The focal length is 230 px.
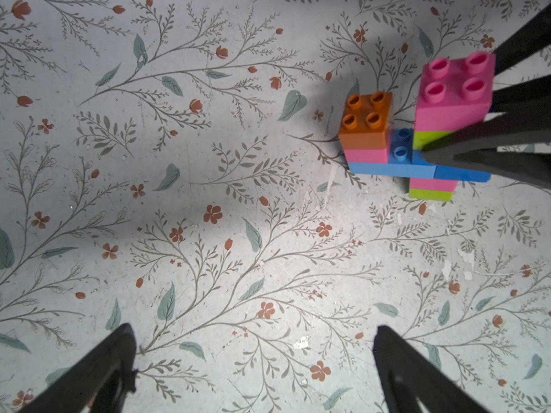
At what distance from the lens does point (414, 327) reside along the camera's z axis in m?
0.234

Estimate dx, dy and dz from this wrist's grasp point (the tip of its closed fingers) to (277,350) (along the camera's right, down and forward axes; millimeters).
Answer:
(7, 73, 118)

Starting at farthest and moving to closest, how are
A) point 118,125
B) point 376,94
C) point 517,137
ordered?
point 118,125 → point 376,94 → point 517,137

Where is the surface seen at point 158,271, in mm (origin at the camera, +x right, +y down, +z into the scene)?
(-104, 53, 199)

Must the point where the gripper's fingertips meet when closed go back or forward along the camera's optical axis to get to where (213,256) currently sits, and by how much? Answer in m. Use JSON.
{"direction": "forward", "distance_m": 0.111}

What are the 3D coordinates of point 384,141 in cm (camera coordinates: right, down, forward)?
(7.6, -4.3, 16.7)

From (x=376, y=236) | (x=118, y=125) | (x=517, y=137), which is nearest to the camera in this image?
(x=517, y=137)

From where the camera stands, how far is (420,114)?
141 millimetres

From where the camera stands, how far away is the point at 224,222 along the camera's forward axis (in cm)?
20.9

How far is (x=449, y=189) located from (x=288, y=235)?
13.7 centimetres

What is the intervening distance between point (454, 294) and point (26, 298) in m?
0.392

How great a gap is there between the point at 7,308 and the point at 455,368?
41.2cm

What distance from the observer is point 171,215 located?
0.202 meters

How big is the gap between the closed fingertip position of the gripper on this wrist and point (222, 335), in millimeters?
132

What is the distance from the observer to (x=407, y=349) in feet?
0.271

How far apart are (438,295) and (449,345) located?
0.047m

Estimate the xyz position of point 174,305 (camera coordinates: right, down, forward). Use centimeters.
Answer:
(-9.0, 8.2, 20.0)

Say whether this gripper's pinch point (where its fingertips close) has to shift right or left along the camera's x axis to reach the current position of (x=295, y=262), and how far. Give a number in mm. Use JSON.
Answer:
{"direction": "right", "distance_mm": 24}

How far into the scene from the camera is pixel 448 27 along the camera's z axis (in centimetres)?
25.0

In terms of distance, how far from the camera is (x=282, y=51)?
0.222 m

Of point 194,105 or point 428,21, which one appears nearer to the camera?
point 194,105

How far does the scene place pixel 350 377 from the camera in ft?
0.731

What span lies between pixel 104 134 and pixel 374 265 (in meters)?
0.272

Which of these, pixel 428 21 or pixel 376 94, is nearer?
pixel 376 94

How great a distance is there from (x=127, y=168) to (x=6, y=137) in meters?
0.102

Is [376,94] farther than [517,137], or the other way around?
[376,94]

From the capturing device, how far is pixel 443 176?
18.4 cm
